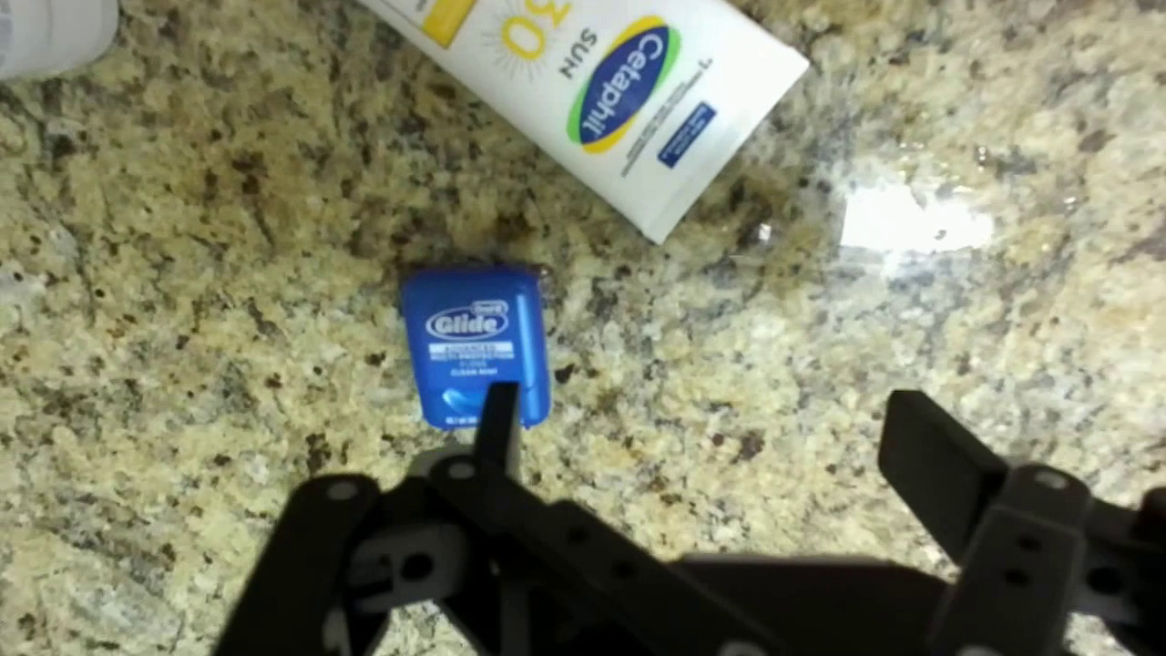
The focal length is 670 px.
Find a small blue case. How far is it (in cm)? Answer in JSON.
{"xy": [471, 306], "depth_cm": 19.3}
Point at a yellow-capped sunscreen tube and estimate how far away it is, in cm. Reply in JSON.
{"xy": [638, 83], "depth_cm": 17.0}
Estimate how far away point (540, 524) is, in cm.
9.3
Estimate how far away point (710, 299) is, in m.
0.205
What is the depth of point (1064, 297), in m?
0.198
